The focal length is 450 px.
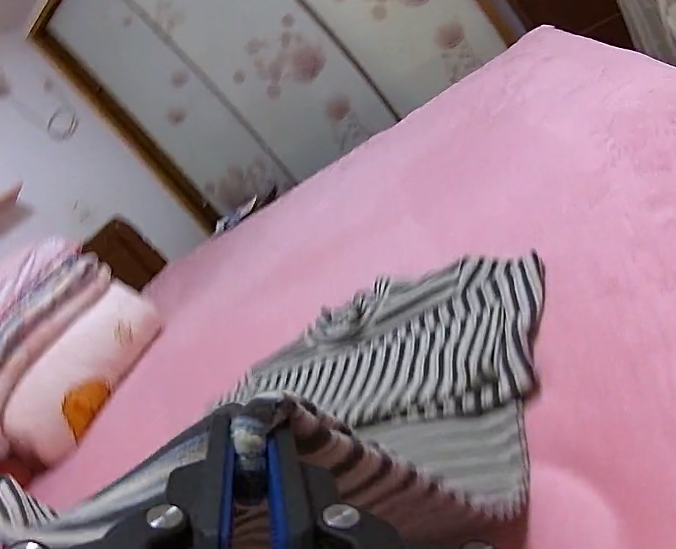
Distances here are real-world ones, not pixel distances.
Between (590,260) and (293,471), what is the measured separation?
416 millimetres

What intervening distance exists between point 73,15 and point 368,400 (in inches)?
115.91

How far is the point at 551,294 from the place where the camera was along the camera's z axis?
0.413 m

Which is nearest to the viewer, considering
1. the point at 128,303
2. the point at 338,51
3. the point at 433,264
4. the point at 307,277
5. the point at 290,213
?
the point at 433,264

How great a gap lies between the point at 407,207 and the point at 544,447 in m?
0.611

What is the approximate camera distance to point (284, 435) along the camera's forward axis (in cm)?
10.7

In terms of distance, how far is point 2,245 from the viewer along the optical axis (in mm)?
1644

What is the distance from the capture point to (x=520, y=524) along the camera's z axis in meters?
0.256

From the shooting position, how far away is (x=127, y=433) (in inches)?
33.19

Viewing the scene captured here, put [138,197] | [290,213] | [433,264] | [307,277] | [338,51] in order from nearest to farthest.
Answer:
1. [433,264]
2. [307,277]
3. [290,213]
4. [338,51]
5. [138,197]

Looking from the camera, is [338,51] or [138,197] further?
[138,197]

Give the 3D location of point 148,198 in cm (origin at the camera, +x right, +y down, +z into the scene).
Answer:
(-113.9, -48.2, 255.5)

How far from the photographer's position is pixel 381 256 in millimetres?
757

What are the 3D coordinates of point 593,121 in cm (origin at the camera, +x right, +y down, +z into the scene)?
(40.9, -24.0, 59.8)

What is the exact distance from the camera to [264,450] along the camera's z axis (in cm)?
10.4

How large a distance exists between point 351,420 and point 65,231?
6.843 feet

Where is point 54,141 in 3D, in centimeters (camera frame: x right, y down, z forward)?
(-155.5, -79.8, 209.8)

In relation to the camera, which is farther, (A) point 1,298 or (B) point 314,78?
(B) point 314,78

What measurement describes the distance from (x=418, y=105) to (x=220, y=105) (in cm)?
109.9

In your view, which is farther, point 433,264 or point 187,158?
point 187,158

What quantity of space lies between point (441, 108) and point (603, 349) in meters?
1.156

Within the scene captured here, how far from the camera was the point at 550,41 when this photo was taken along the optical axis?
42.48 inches

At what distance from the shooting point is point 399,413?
421 mm
